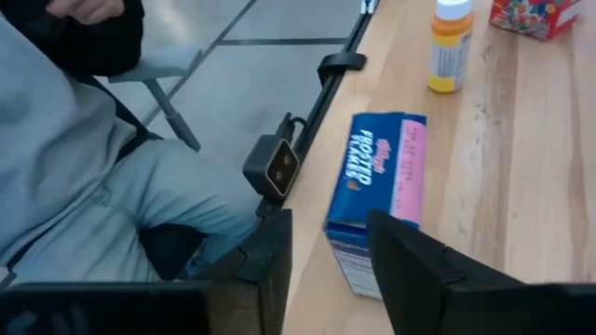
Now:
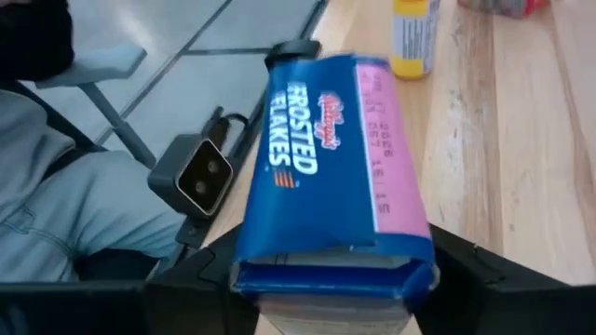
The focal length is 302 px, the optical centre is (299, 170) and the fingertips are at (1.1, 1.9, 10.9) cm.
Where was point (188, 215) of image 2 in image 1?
[265, 196]
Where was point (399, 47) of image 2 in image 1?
[436, 68]
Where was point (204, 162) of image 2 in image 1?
[282, 156]
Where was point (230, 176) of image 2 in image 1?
[297, 166]
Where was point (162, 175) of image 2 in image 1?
[255, 165]
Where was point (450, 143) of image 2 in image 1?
[472, 149]
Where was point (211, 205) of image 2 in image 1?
[285, 188]
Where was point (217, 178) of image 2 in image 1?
[289, 168]
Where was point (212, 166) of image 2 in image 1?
[287, 159]
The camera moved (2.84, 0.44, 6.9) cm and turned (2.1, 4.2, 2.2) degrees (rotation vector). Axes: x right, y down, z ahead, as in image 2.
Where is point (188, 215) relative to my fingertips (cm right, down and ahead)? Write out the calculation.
Same point in image 1: (265, 196)
Lens distortion: small
Without the rotation = (265, 196) rotated by (-2.1, -4.2, -2.2) degrees = (243, 209)
Disparity in x = 243 − 188 = 55 px
Pixels from centre = 243 − 299 = -56 px
Depth = (focal length × move right − pixels from centre × move ahead) ÷ disparity = (302 × 2.84 − (-56) × 6.9) ÷ 55 = (857.68 − (-386.4)) ÷ 55 = 1244.08 ÷ 55 = 22.6 cm
Right of the camera = (x − centre x) × depth ÷ focal length = (188 − 299) × 22.6 ÷ 302 = -8.3 cm
Down from the camera = (y − centre y) × depth ÷ focal length = (215 − 170) × 22.6 ÷ 302 = 3.4 cm
From the fingertips = (right, down, depth) − fingertips = (-8.3, 3.4, 22.6) − (1.1, 1.9, 10.9) = (-9.4, 1.5, 11.7) cm
Would closing now pinch that exact spot? no
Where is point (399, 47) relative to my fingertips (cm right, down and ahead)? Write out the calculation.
Same point in image 1: (436, 68)
Lens distortion: small
Without the rotation = (436, 68) rotated by (-2.1, -4.2, -2.2) degrees = (405, 78)
Disparity in y = 78 − 47 = 31 px
Pixels from centre = 78 − 170 = -92 px
Depth = (focal length × move down − pixels from centre × move ahead) ÷ disparity = (302 × 0.44 − (-92) × 6.9) ÷ 31 = (132.88 − (-634.8)) ÷ 31 = 767.68 ÷ 31 = 24.8 cm
Right of the camera = (x − centre x) × depth ÷ focal length = (399 − 299) × 24.8 ÷ 302 = 8.2 cm
Down from the camera = (y − centre y) × depth ÷ focal length = (47 − 170) × 24.8 ÷ 302 = -10.1 cm
From the fingertips = (right, down, depth) − fingertips = (8.2, -10.1, 24.8) − (1.1, 1.9, 10.9) = (7.1, -12.0, 13.9) cm
Would closing now pinch that exact spot? no
